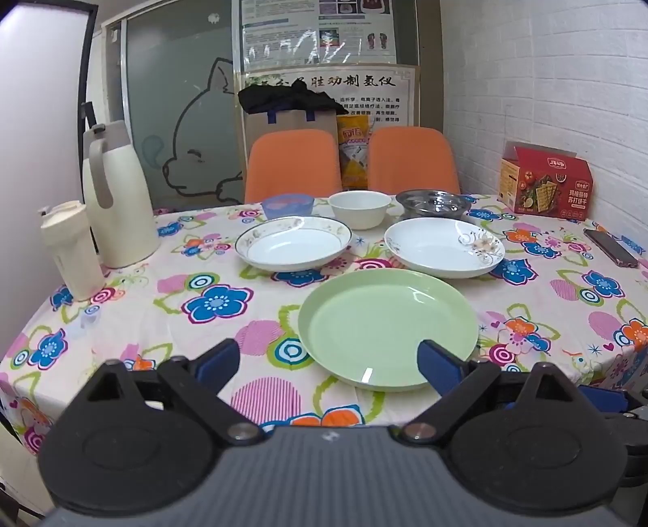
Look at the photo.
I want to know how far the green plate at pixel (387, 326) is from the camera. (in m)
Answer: ~0.310 meters
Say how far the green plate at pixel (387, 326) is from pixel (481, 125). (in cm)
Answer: ~116.3 centimeters
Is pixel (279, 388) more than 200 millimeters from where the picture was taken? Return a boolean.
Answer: true
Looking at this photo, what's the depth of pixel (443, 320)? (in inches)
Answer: ~12.3 inches
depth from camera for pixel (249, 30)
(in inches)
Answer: ~45.6 inches
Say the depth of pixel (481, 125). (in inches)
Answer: ~42.1 inches
